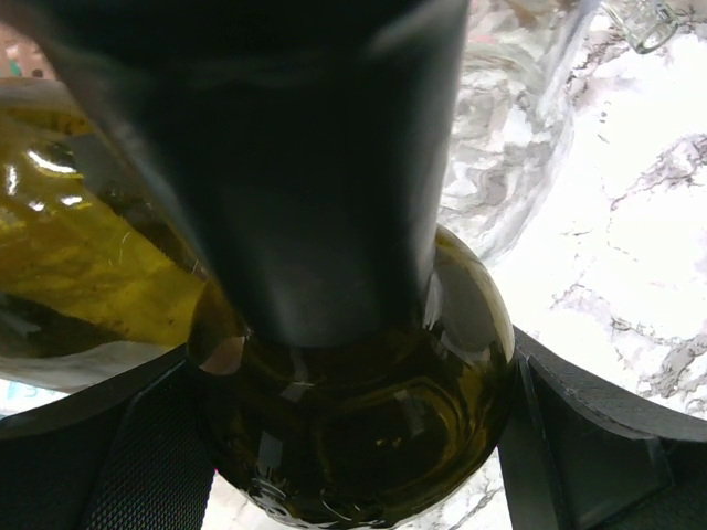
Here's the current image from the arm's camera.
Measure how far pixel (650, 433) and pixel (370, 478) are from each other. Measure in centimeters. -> 5.2 cm
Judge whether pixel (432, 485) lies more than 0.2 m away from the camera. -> no
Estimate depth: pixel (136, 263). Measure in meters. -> 0.126 m
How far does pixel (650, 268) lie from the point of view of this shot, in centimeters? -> 31.8 cm
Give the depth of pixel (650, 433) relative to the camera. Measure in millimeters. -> 61 mm
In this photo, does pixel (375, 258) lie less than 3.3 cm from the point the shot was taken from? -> no
